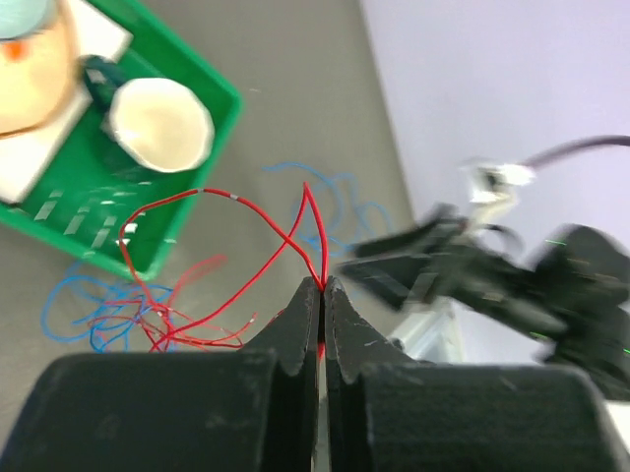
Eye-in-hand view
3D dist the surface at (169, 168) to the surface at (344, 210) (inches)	14.5
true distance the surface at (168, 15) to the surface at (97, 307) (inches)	13.9
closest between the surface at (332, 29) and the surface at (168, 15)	surface at (168, 15)
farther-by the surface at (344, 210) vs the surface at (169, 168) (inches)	12.8
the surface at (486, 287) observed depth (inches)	13.9
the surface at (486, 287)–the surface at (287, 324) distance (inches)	12.0
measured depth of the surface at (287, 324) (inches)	3.7
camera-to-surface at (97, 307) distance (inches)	15.4
